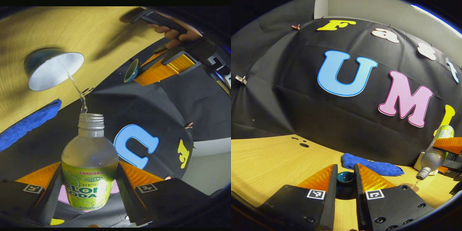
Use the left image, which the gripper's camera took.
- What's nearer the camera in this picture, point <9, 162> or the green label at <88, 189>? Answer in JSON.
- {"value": "green label at <88, 189>"}
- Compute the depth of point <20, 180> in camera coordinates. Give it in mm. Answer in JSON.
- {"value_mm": 60}
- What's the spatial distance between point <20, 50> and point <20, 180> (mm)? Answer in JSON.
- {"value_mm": 143}
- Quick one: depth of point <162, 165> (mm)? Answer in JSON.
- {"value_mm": 618}
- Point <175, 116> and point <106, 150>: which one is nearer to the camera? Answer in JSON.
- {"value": "point <106, 150>"}
